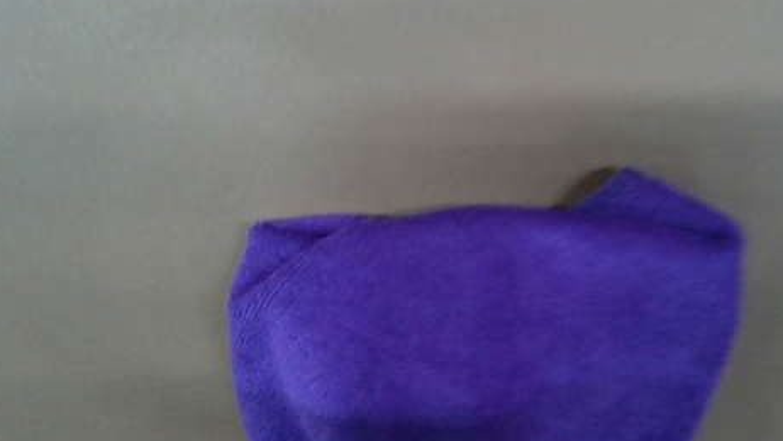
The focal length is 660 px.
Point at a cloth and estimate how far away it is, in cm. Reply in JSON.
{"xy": [455, 374], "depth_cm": 17.2}
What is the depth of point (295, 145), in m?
0.180
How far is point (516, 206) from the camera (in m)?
0.186
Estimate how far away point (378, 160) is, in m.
0.182
